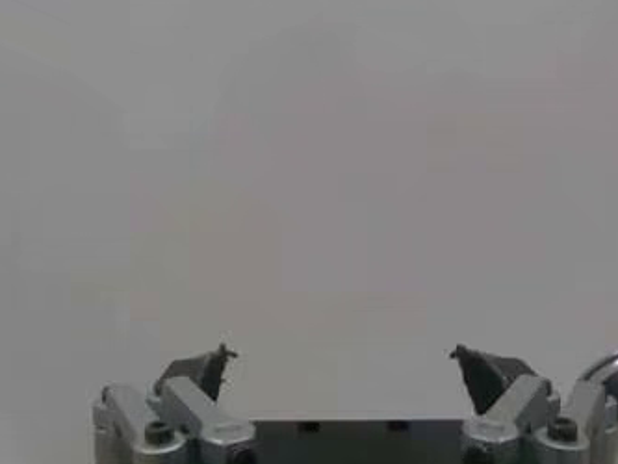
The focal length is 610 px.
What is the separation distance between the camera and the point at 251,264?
2.290 ft

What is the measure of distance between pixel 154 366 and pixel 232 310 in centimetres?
11.1

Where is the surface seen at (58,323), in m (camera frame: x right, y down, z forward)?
(-0.292, 0.107, 0.711)

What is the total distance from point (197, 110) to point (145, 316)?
0.244 m

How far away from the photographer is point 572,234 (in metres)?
0.679

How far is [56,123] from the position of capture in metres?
0.714

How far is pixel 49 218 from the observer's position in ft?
2.340

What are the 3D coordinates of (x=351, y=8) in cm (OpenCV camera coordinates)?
(4.9, -25.5, 69.6)

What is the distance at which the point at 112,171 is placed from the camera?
2.327 feet

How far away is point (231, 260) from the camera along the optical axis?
0.699m

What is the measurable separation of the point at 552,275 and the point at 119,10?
0.580 metres

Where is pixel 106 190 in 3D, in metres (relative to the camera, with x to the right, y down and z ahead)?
(-0.235, -0.049, 0.709)

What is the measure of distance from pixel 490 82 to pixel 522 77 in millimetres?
36

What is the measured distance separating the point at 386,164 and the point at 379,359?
0.219m

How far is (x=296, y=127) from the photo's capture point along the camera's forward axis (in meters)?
0.697

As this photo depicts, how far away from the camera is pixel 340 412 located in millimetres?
688

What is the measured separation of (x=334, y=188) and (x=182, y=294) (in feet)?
0.694

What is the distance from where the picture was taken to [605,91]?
0.680 metres
